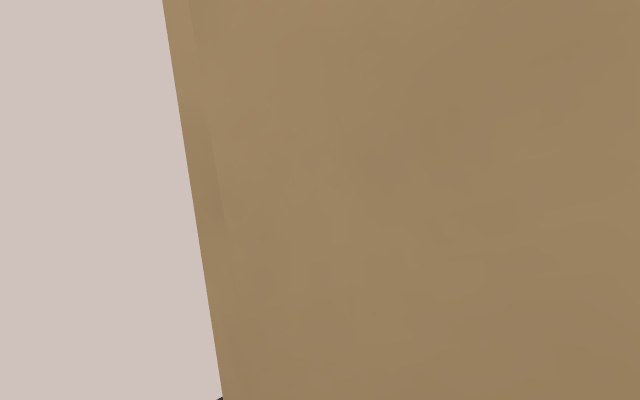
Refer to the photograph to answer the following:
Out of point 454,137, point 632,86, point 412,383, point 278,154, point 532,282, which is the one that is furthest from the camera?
point 278,154

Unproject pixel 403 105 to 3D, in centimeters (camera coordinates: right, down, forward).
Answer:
(5.5, -6.2, 20.9)

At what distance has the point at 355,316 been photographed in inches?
9.51

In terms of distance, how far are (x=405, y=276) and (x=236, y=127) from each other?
0.235 metres

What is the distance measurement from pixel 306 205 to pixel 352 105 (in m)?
0.091

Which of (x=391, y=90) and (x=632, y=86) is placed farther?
(x=391, y=90)

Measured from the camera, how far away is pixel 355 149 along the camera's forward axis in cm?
23.7

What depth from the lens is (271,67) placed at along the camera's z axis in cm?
30.0

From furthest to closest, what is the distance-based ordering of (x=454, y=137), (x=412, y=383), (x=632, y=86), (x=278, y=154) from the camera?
(x=278, y=154) → (x=412, y=383) → (x=454, y=137) → (x=632, y=86)

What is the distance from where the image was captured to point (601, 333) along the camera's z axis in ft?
0.479

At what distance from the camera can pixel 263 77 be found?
12.15 inches

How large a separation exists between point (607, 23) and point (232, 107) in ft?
0.998

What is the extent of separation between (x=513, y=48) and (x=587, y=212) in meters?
0.090

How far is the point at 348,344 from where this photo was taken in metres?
0.247

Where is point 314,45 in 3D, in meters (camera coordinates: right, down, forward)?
(-0.005, -0.127, 0.262)

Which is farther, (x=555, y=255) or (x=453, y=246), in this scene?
(x=453, y=246)

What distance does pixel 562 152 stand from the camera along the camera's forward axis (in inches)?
6.04

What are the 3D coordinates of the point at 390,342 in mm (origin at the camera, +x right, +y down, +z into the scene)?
(49, 99, 222)

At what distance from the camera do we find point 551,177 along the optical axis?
0.157 meters

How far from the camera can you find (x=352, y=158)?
239mm

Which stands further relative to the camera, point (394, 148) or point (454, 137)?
point (394, 148)

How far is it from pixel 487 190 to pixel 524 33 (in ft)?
0.268

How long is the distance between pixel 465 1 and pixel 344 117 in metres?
0.102
